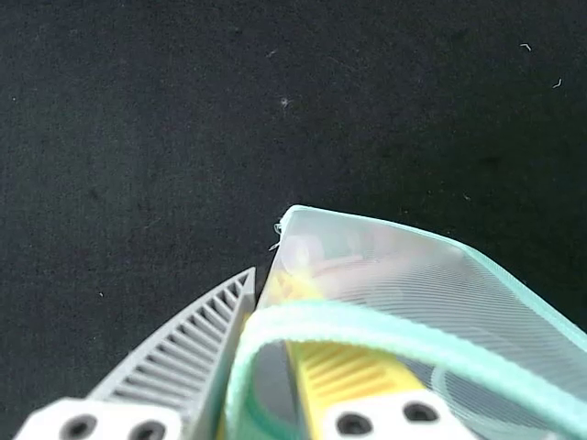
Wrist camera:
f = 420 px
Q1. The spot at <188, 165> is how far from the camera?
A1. about 25.6 cm

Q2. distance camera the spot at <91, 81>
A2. about 26.3 cm

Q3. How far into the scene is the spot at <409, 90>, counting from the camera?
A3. about 25.6 cm

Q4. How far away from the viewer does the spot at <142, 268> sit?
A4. about 25.1 cm

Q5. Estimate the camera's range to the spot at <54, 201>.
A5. about 25.6 cm

